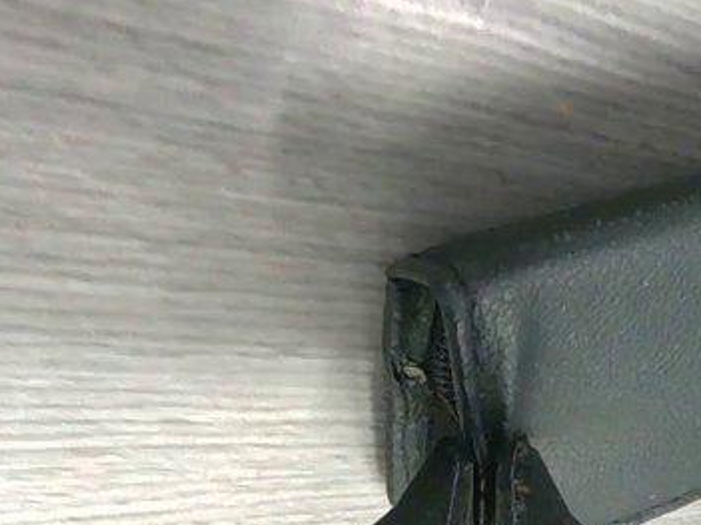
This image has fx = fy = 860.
When the point at (302, 26) and the point at (80, 472) are compared by camera distance, the farther is the point at (80, 472).
In the comparison between the point at (596, 498) and the point at (108, 198), the closer to the camera is the point at (108, 198).
Given the point at (532, 344) and the point at (518, 492), the farther one from the lens is the point at (532, 344).
The point at (510, 302) has a depth from the camera of 13.2cm.
